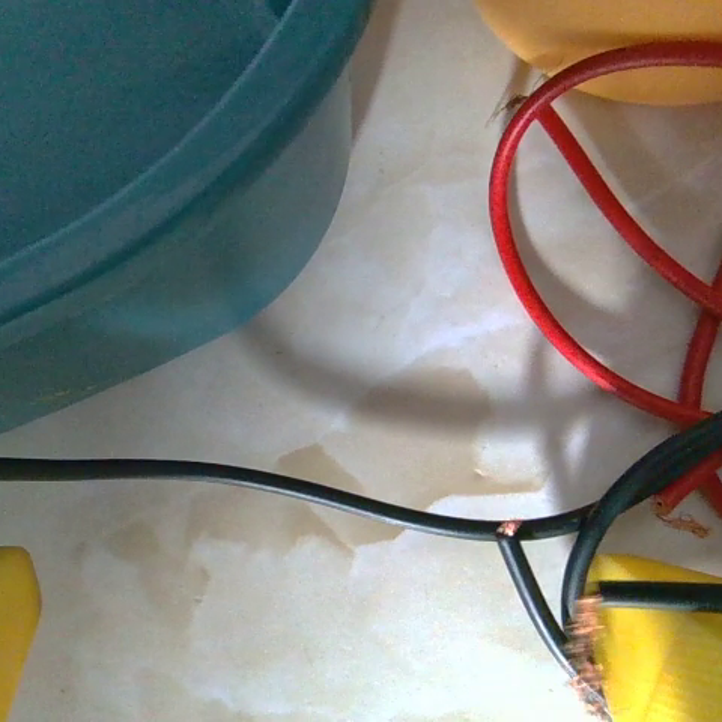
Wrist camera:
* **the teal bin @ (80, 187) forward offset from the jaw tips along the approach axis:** 5.8 cm
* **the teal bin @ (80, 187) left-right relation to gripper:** Left
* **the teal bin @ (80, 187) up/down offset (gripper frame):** 5.1 cm up
